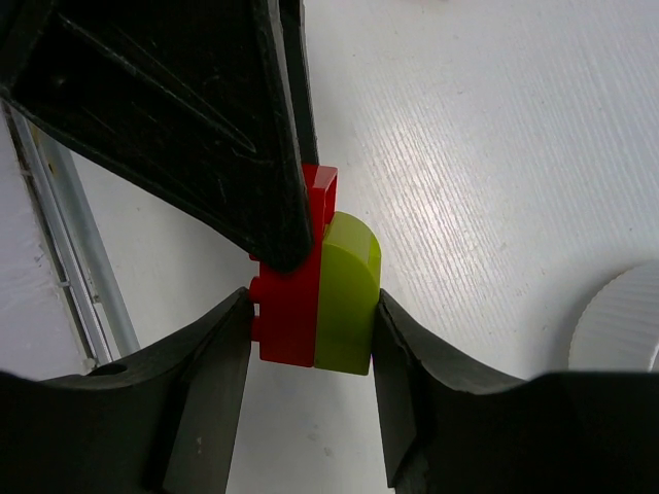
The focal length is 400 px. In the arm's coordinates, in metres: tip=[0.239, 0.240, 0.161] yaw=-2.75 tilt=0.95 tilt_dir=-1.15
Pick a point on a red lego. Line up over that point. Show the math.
Red lego: at (286, 297)
Where the gripper would land: (312, 298)
Offset right in the picture ≈ -0.007 m
Offset up in the picture ≈ 0.001 m
Picture right, in the arm's axes = (cos(yaw), sin(yaw)) = (cos(-2.75), sin(-2.75)) = (-0.924, -0.382)
Picture up, in the arm's axes = (-sin(yaw), cos(yaw)) = (0.382, -0.924)
Move = offset right × picture right + offset up × picture up = -0.007 × (-0.924, -0.382) + 0.001 × (0.382, -0.924) = (0.007, 0.002) m
New position = tip + move = (0.239, 0.240) + (0.007, 0.002) = (0.246, 0.242) m
Length of the move = √(0.007² + 0.002²) = 0.007 m
Lined up to begin with (within 0.02 m)? 0.007 < 0.02, so yes
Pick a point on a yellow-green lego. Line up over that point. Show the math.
Yellow-green lego: at (351, 259)
Where the gripper would land: (312, 298)
Offset right in the picture ≈ 0.014 m
Offset up in the picture ≈ 0.013 m
Picture right, in the arm's axes = (cos(yaw), sin(yaw)) = (cos(-2.75), sin(-2.75)) = (-0.924, -0.382)
Picture up, in the arm's axes = (-sin(yaw), cos(yaw)) = (0.382, -0.924)
Move = offset right × picture right + offset up × picture up = 0.014 × (-0.924, -0.382) + 0.013 × (0.382, -0.924) = (-0.008, -0.017) m
New position = tip + move = (0.239, 0.240) + (-0.008, -0.017) = (0.231, 0.223) m
Length of the move = √((-0.008)² + (-0.017)²) = 0.019 m
Lined up to begin with (within 0.02 m)? 0.019 < 0.02, so yes
